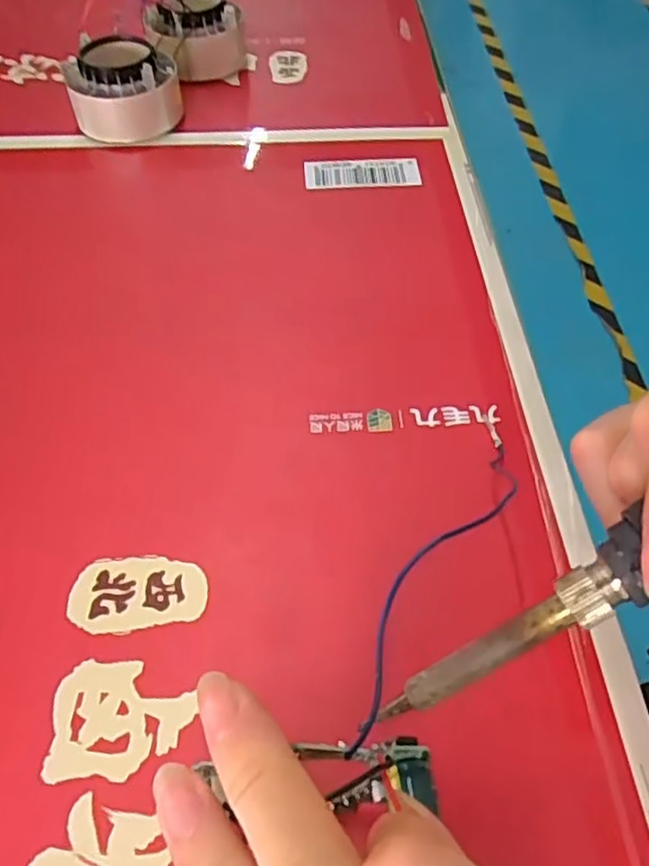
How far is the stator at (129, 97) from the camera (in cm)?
40.4
